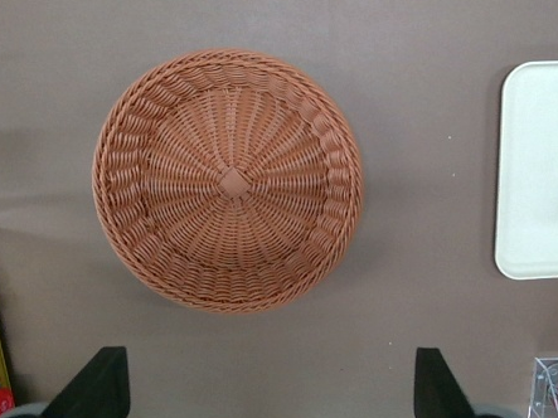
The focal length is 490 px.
point (430, 307) camera depth	618 mm.
camera depth of point (475, 355)	632 mm.
point (411, 296) distance from lens	615 mm.
farther object (point (319, 124) | point (153, 348))	Point (153, 348).
